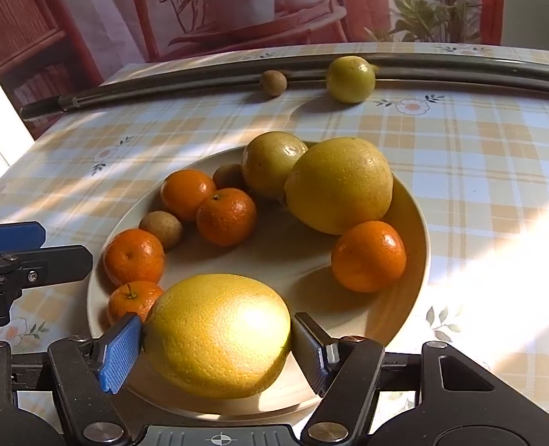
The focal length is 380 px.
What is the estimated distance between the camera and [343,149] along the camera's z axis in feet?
0.672

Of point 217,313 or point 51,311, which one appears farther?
point 51,311

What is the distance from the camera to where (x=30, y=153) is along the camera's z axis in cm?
45.8

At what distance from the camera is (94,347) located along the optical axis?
0.093 metres

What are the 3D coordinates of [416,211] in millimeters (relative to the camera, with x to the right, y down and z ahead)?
(78, -7, 199)

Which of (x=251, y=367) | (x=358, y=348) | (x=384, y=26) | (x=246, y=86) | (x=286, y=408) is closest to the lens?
(x=358, y=348)

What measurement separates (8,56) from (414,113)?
2.370ft

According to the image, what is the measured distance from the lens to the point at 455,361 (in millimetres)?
81

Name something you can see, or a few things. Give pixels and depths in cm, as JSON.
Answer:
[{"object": "big yellow grapefruit", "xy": [218, 335], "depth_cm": 11.9}, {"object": "long metal pole", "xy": [490, 71], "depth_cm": 31.0}, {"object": "greenish round fruit", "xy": [273, 165], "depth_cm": 23.2}, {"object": "small brown fruit", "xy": [274, 82], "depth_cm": 37.5}, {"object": "small yellow fruit", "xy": [350, 79], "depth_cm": 32.6}, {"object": "beige plate", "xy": [409, 204], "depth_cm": 20.4}]

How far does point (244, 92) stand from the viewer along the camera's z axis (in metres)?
0.413

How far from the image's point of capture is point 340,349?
0.321 feet

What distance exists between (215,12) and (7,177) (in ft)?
1.607

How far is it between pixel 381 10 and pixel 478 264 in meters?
0.750

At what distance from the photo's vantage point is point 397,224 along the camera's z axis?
20.5 centimetres

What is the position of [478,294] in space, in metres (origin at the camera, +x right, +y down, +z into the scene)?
(0.113, 0.037, 0.185)

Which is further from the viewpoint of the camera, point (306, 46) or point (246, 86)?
point (306, 46)

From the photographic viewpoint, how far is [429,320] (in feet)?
0.600

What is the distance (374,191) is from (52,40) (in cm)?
69.4
